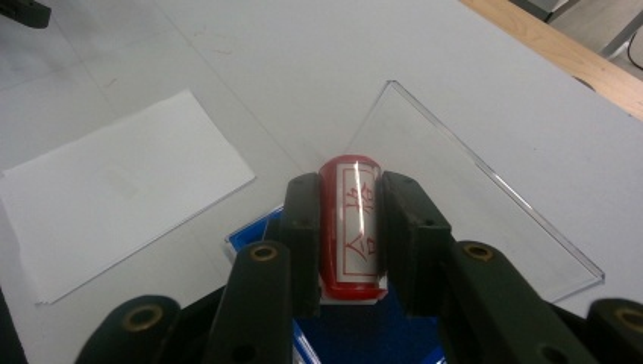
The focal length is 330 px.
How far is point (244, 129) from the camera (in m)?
0.27
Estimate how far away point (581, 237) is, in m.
0.25
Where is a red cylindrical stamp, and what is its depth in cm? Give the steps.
Pixel: (349, 173)
Edge pixels: (347, 155), (354, 299)
Apparent size = √((354 − 347)² + (299 − 155)²) = 144 px
Real size ≈ 4.5 cm
Distance = focal length × real size ÷ apparent size = 330 × 4.5 ÷ 144 = 10.3 cm
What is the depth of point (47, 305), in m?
0.20
